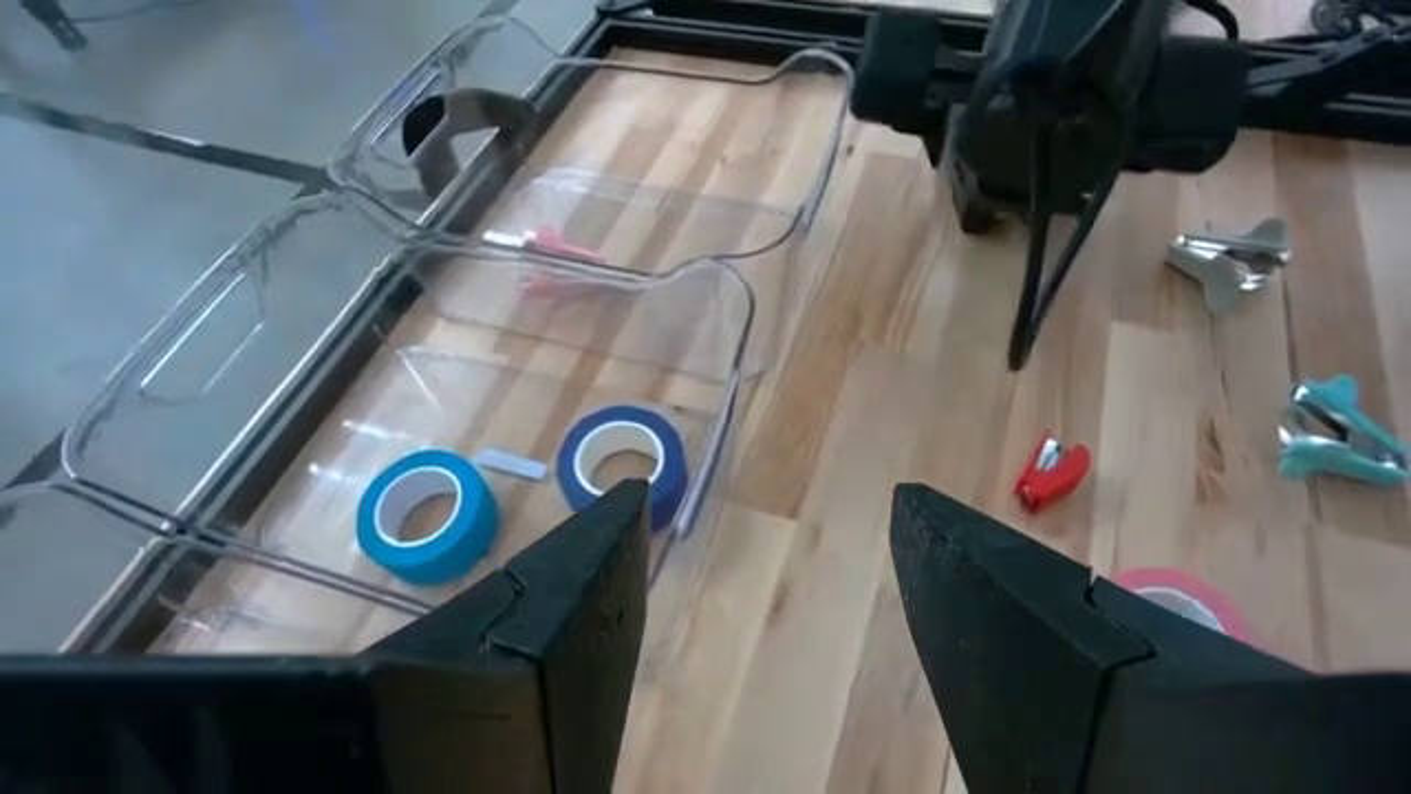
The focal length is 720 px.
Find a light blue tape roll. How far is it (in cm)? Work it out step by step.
Pixel: (428, 561)
Edge pixels: (382, 564), (476, 470)
Apparent span = √((476 - 382)² + (564 - 470)²) = 133 px
Physical span ≈ 5.9 cm
Distance = focal length · physical span / apparent span = 720 · 5.9 / 133 = 31.9 cm
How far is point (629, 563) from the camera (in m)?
0.089
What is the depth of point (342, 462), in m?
0.393
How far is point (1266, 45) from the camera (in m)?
0.505
